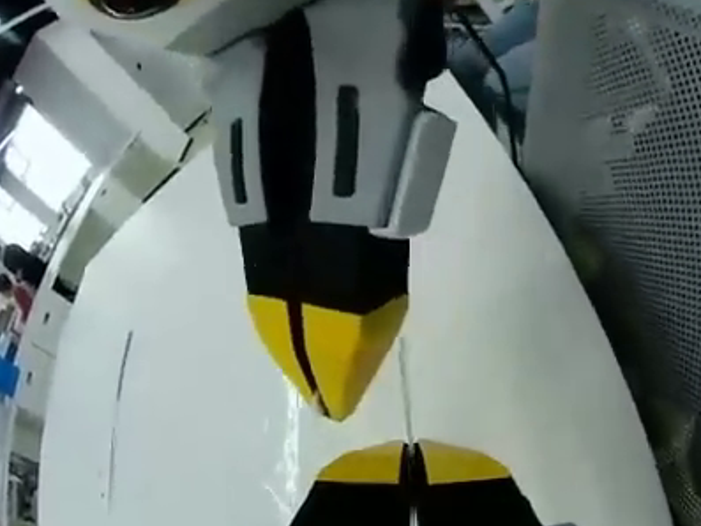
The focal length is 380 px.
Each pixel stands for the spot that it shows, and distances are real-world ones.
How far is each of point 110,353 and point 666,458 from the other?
2.446 feet

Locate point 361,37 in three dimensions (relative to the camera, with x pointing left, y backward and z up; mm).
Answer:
(-1, -75, 52)

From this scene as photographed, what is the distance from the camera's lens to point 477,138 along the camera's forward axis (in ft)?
1.026

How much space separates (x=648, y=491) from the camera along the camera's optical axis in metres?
0.112

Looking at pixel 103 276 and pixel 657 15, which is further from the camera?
pixel 103 276

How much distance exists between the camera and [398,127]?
7.8 centimetres

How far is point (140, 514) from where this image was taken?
0.310m

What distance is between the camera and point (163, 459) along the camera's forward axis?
33.0 centimetres

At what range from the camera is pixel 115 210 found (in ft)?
8.733

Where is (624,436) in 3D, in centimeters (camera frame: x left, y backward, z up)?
(-13.5, -13.6, -9.0)

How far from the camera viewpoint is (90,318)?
0.753 m

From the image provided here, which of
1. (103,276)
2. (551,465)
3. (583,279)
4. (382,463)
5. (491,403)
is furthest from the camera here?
(103,276)

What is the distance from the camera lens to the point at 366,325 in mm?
99

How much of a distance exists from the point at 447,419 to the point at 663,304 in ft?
0.457

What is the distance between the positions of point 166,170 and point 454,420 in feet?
13.755

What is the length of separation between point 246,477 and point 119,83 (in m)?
4.375

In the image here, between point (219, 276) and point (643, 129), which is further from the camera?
point (219, 276)
